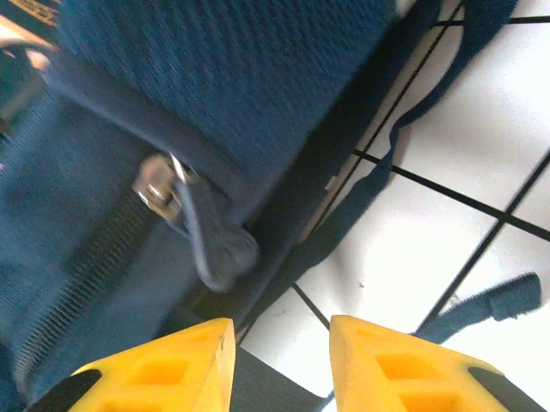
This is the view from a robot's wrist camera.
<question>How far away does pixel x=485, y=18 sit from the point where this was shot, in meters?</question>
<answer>Pixel x=485, y=18 sits about 0.198 meters away.</answer>
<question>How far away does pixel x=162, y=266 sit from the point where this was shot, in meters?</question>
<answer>Pixel x=162, y=266 sits about 0.147 meters away.</answer>
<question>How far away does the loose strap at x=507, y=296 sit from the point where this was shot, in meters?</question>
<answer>The loose strap at x=507, y=296 sits about 0.141 meters away.</answer>
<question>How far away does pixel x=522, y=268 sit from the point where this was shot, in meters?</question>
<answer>Pixel x=522, y=268 sits about 0.141 meters away.</answer>
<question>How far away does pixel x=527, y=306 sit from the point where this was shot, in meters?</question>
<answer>Pixel x=527, y=306 sits about 0.135 meters away.</answer>
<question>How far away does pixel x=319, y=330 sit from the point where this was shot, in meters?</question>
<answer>Pixel x=319, y=330 sits about 0.206 meters away.</answer>
